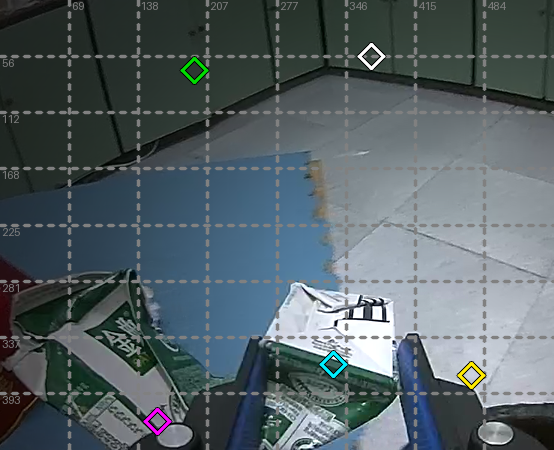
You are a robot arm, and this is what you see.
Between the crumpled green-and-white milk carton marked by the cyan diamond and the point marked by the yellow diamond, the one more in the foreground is the crumpled green-and-white milk carton marked by the cyan diamond.
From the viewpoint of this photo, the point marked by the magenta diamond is 0.12 meters away.
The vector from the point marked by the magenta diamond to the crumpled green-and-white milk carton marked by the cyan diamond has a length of 0.05 meters.
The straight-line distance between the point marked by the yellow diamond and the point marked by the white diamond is 1.99 meters.
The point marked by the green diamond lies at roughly 2.00 meters from the camera.
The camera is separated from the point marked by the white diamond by 2.37 meters.
